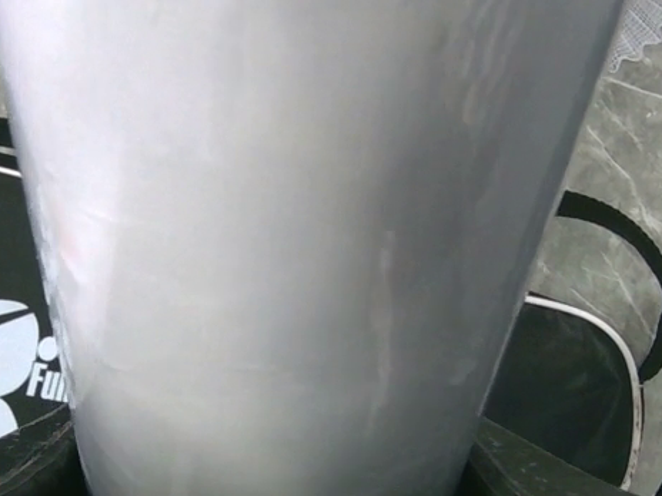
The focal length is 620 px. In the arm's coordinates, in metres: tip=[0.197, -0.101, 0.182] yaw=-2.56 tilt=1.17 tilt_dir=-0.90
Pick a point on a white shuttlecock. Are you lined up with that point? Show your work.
White shuttlecock: pixel (649, 13)
Where the gripper would land if lowered straight down: (277, 381)
Gap right in the picture ≈ 0.165 m
Gap up in the picture ≈ 0.228 m
Picture right, in the arm's axes = (cos(yaw), sin(yaw)) = (cos(-2.56), sin(-2.56)) = (-0.836, -0.549)
Picture up, in the arm's axes = (-sin(yaw), cos(yaw)) = (0.549, -0.836)
Move = gap right · picture right + gap up · picture up = 0.165 · (-0.836, -0.549) + 0.228 · (0.549, -0.836) = (-0.013, -0.281) m
Target = tip + move = (0.197, -0.101) + (-0.013, -0.281) = (0.184, -0.382) m
Length of the move = √((-0.013)² + (-0.281)²) = 0.281 m
Lined up (within 0.02 m)? 0.281 ≥ 0.02, so no
